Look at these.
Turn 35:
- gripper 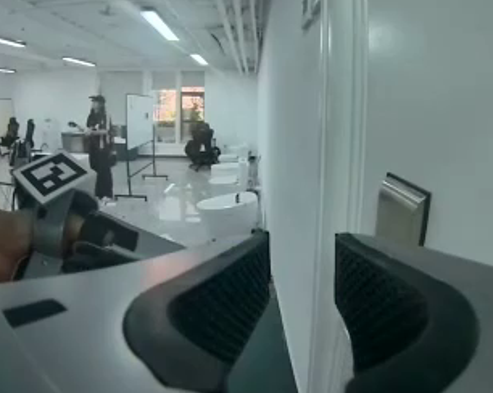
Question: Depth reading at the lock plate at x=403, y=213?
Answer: 0.20m

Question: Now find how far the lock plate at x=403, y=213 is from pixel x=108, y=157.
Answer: 4.18m

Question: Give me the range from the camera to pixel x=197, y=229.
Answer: 3.17m

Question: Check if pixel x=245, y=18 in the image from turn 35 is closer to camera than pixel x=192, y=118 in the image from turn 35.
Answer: yes

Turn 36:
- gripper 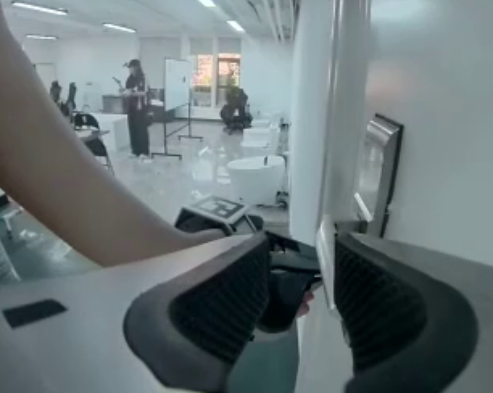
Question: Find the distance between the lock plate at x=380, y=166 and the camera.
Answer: 0.21m

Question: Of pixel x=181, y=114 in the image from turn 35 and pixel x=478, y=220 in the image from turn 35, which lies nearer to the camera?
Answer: pixel x=478, y=220 in the image from turn 35

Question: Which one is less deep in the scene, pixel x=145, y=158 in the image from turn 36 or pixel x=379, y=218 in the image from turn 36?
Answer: pixel x=379, y=218 in the image from turn 36

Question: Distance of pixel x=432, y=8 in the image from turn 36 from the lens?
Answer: 0.11m

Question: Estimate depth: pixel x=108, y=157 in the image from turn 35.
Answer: 3.66m

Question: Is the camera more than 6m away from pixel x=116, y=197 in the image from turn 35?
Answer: no

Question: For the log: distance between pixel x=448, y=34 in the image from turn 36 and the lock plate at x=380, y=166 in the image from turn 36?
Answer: 0.14m

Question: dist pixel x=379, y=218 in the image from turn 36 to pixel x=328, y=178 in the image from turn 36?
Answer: 0.21m

